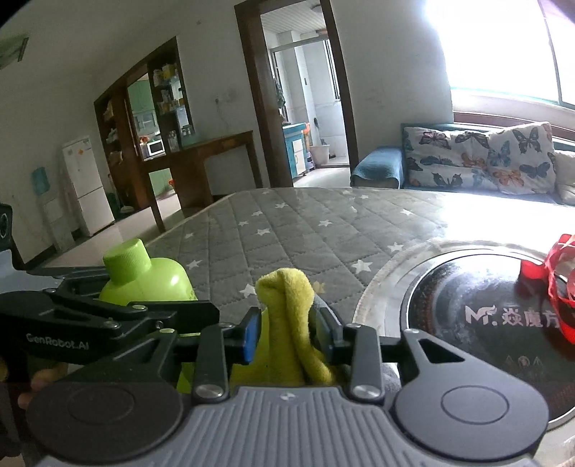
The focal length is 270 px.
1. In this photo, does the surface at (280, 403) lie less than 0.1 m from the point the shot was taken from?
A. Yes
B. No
A
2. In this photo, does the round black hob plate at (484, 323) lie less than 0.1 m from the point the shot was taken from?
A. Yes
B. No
B
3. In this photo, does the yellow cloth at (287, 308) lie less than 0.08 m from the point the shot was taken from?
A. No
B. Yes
A
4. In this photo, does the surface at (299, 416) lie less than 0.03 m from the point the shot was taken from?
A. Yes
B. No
B
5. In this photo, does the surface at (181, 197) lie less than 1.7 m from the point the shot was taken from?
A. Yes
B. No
B
